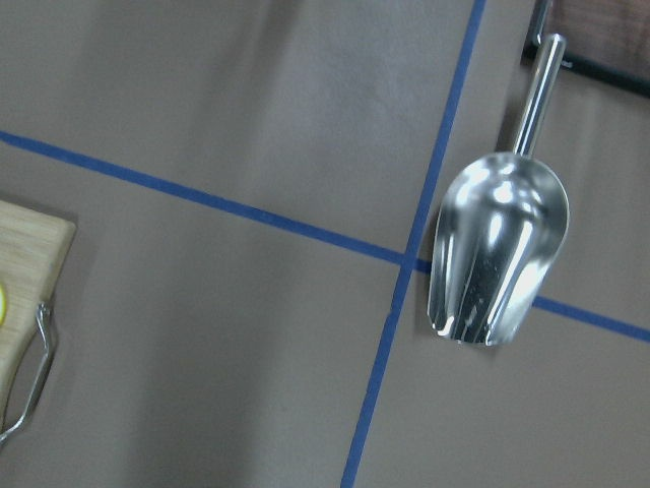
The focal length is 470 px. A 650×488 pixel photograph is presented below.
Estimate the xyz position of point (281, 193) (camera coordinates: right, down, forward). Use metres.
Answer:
(-0.036, -0.040, 0.383)

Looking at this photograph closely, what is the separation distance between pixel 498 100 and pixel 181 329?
0.325 meters

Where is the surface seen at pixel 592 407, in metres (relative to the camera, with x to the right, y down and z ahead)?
(0.215, 0.133, 0.379)

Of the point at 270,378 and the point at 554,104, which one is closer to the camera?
the point at 270,378

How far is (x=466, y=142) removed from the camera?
0.399m

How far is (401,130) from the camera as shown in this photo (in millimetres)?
394

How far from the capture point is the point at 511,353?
0.379 meters

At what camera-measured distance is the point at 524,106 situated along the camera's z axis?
1.193ft

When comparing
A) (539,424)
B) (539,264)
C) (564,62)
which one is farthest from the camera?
(564,62)

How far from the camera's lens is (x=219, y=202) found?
1.243 feet

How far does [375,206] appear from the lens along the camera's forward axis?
386 millimetres

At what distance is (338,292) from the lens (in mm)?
377

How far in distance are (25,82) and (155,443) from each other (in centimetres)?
30.6

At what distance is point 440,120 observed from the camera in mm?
398

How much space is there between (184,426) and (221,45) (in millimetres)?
308

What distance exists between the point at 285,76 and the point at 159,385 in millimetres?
268

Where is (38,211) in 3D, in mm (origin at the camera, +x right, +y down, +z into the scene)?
(-227, -24, 369)

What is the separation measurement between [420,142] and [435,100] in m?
0.040

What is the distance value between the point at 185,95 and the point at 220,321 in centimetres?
18.7

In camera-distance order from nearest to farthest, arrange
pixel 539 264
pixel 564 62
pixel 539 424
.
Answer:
pixel 539 264, pixel 539 424, pixel 564 62

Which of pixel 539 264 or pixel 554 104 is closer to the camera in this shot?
pixel 539 264

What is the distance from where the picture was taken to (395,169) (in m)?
0.391

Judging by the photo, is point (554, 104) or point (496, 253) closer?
point (496, 253)
